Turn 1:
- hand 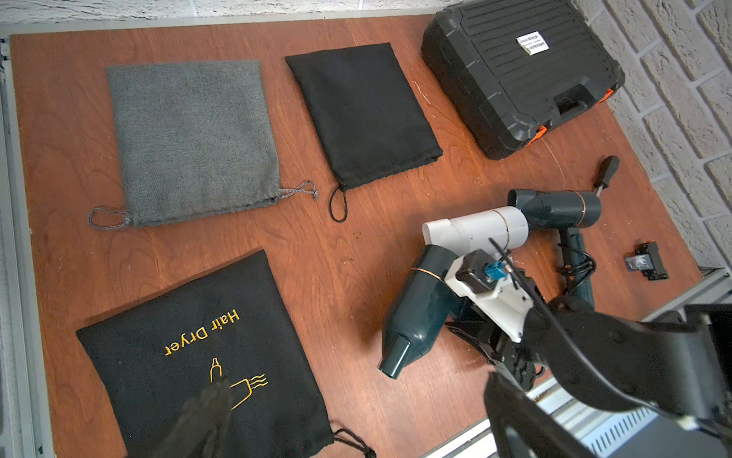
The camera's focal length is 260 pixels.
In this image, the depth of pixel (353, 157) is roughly 41.4 cm.
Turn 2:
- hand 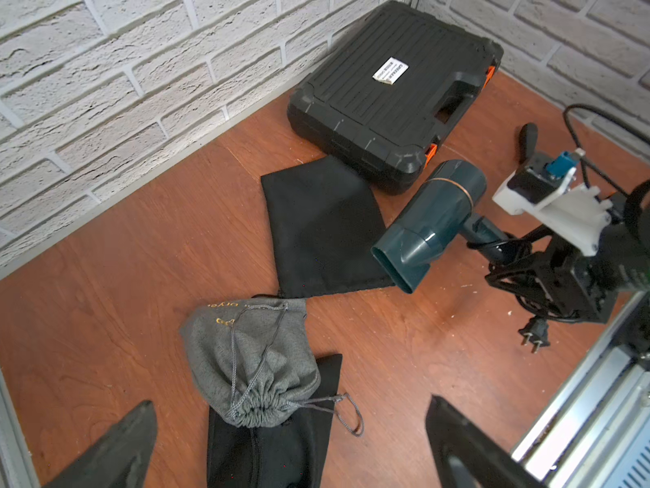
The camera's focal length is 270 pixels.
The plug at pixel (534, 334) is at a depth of 35.5 cm.
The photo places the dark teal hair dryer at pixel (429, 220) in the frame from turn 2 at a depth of 34.0 cm.
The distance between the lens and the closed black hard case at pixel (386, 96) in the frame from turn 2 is 52.9 cm.
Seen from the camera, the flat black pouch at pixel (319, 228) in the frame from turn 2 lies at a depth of 49.7 cm.
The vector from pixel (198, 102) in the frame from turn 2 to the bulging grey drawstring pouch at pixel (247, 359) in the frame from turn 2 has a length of 50.5 cm.
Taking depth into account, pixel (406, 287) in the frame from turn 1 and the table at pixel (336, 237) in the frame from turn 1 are 12.7 cm apart.
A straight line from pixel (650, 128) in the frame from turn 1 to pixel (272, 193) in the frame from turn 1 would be 86.5 cm long.
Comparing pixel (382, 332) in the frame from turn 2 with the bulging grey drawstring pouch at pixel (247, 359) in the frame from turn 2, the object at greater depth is pixel (382, 332) in the frame from turn 2.
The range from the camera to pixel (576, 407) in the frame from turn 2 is 43.2 cm.
